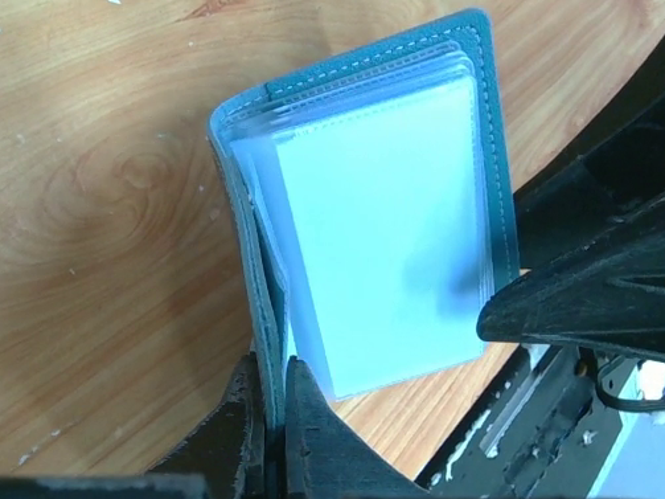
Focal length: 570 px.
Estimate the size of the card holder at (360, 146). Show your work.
Physical size ~ 9.5 cm
Edge pixels: (344, 54), (411, 376)
Size in pixels = sqrt((411 - 344)**2 + (376 - 54)**2) = 329 px
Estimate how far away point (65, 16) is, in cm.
14.9
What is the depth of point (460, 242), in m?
0.157
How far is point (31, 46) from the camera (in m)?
0.144
